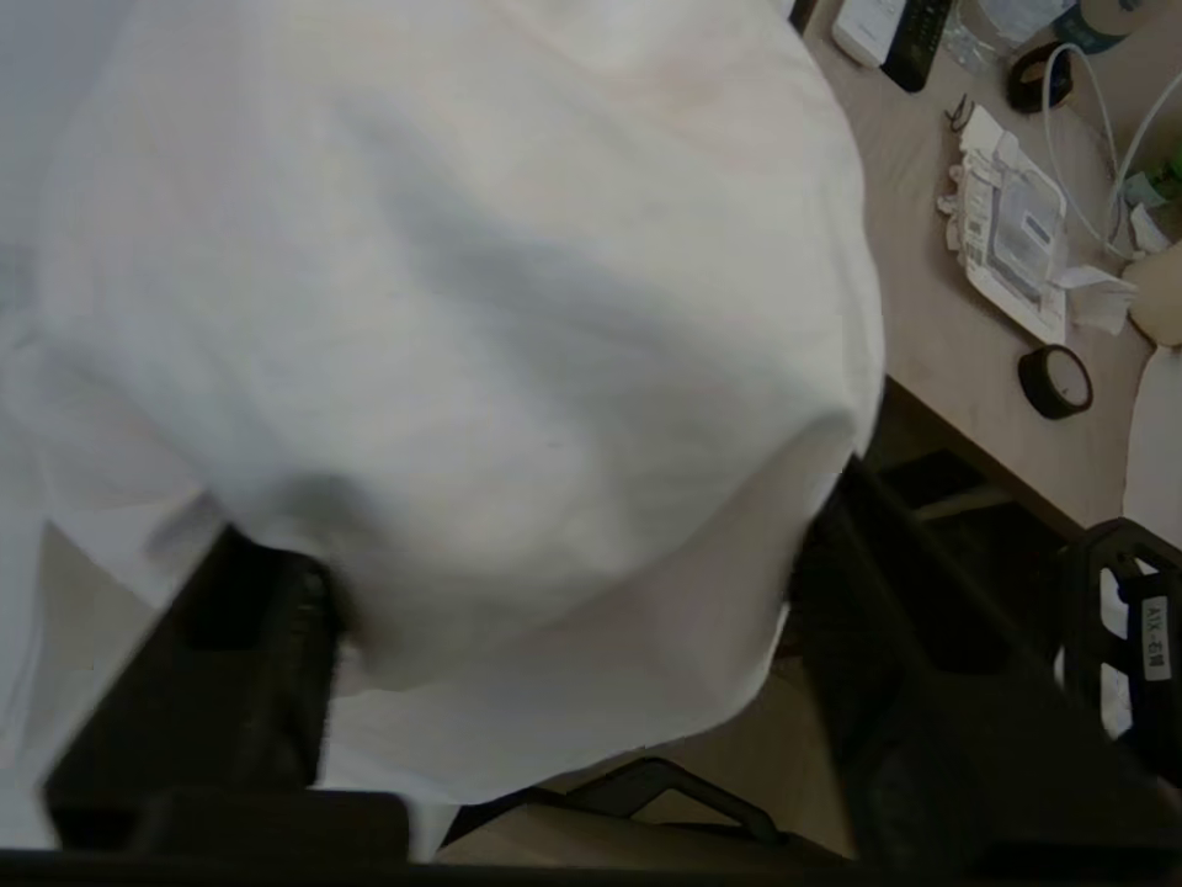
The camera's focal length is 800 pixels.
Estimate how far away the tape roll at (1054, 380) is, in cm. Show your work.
True size ≈ 5.4 cm
Edge pixels: (1043, 347), (1067, 417)
Apparent size = √((1067 - 1043)² + (417 - 347)²) = 74 px
Depth = focal length × true size / apparent size = 800 × 5.4 / 74 = 58.4 cm
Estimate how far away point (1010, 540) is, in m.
0.754
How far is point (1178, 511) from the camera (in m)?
0.604
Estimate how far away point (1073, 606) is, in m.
0.368
